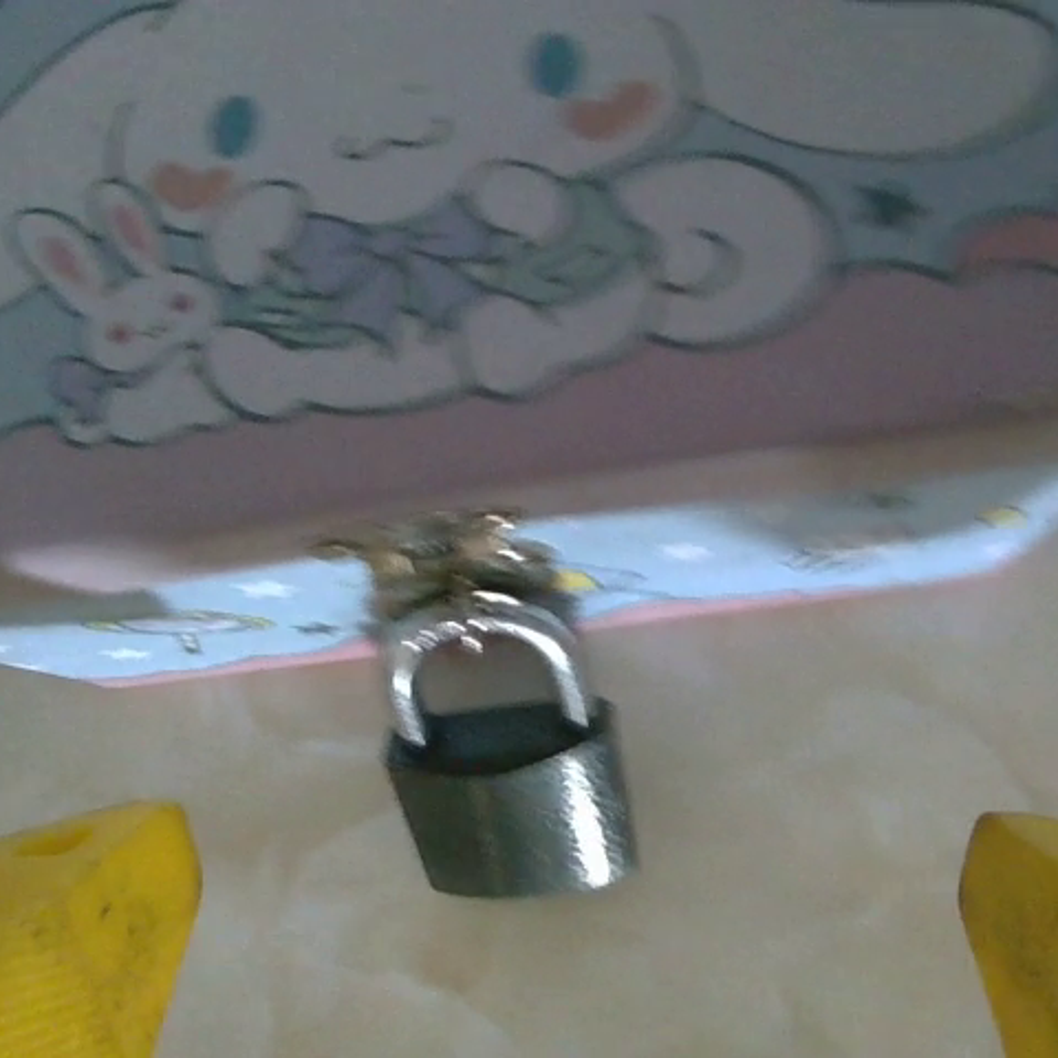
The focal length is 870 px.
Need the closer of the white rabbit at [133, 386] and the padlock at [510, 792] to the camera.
The white rabbit.
